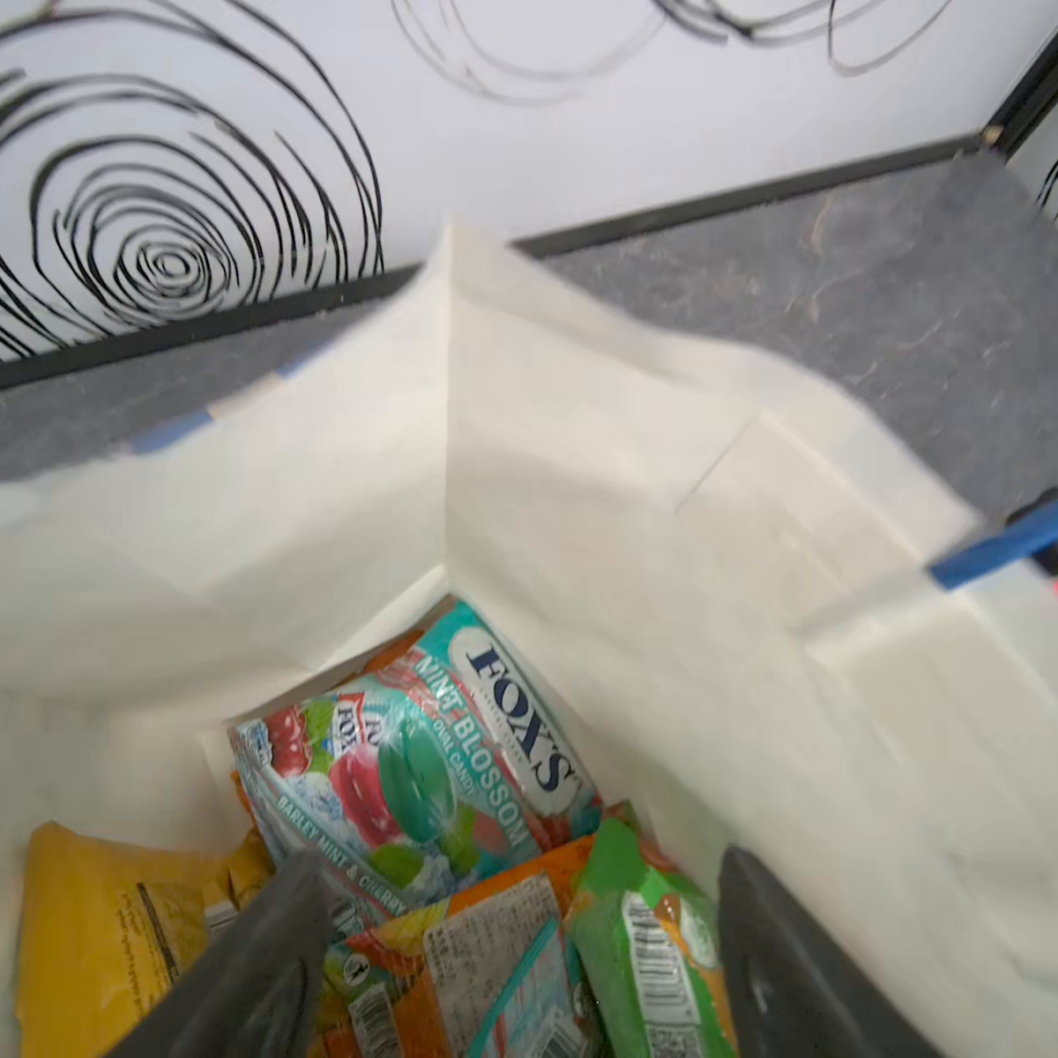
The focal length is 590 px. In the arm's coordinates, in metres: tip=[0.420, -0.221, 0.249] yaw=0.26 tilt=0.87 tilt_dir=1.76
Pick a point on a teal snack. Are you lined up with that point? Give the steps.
Teal snack: at (502, 733)
Spot straight below the gripper: (486, 834)
Gap right in the picture ≈ 0.008 m
Gap up in the picture ≈ 0.041 m
Picture right, in the arm's axes = (cos(yaw), sin(yaw)) = (cos(0.26), sin(0.26)) = (0.966, 0.257)
Picture up, in the arm's axes = (-sin(yaw), cos(yaw)) = (-0.257, 0.966)
Move = gap right × picture right + gap up × picture up = 0.008 × (0.966, 0.257) + 0.041 × (-0.257, 0.966) = (-0.003, 0.042) m
Target = tip + move = (0.420, -0.221) + (-0.003, 0.042) = (0.417, -0.179) m
Length of the move = √((-0.003)² + 0.042²) = 0.042 m
Lined up (within 0.02 m)? 0.042 ≥ 0.02, so no
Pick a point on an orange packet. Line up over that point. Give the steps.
Orange packet: at (472, 945)
Spot straight below the gripper: (486, 834)
Gap right in the picture ≈ -0.005 m
Gap up in the picture ≈ -0.040 m
Picture right, in the arm's axes = (cos(yaw), sin(yaw)) = (cos(0.26), sin(0.26)) = (0.966, 0.257)
Picture up, in the arm's axes = (-sin(yaw), cos(yaw)) = (-0.257, 0.966)
Move = gap right × picture right + gap up × picture up = -0.005 × (0.966, 0.257) + (-0.040) × (-0.257, 0.966) = (0.005, -0.040) m
Target = tip + move = (0.420, -0.221) + (0.005, -0.040) = (0.425, -0.261) m
Length of the move = √(0.005² + (-0.040)²) = 0.040 m
Lined up before the move (within 0.02 m)? 0.040 ≥ 0.02, so no
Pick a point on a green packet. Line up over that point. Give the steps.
Green packet: at (639, 936)
Spot straight below the gripper: (486, 834)
Gap right in the picture ≈ 0.043 m
Gap up in the picture ≈ -0.023 m
Picture right, in the arm's axes = (cos(yaw), sin(yaw)) = (cos(0.26), sin(0.26)) = (0.966, 0.257)
Picture up, in the arm's axes = (-sin(yaw), cos(yaw)) = (-0.257, 0.966)
Move = gap right × picture right + gap up × picture up = 0.043 × (0.966, 0.257) + (-0.023) × (-0.257, 0.966) = (0.047, -0.011) m
Target = tip + move = (0.420, -0.221) + (0.047, -0.011) = (0.467, -0.232) m
Length of the move = √(0.047² + (-0.011)²) = 0.048 m
Lined up before the move (within 0.02 m)? 0.048 ≥ 0.02, so no
